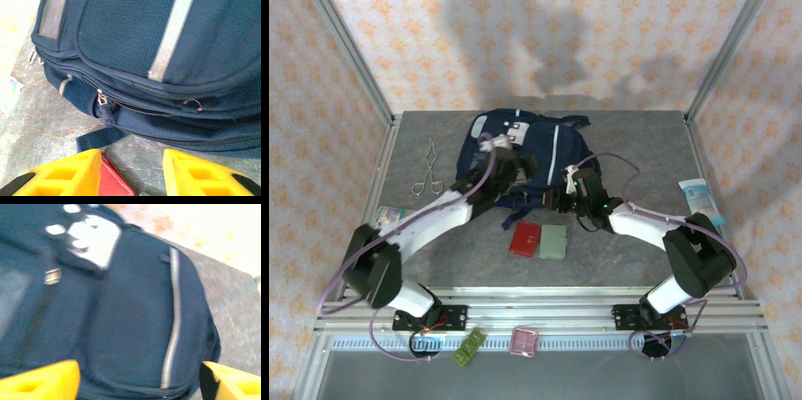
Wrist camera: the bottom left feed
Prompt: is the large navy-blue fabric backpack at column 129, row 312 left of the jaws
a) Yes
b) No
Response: a

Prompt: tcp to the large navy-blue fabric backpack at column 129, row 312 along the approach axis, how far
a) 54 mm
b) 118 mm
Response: b

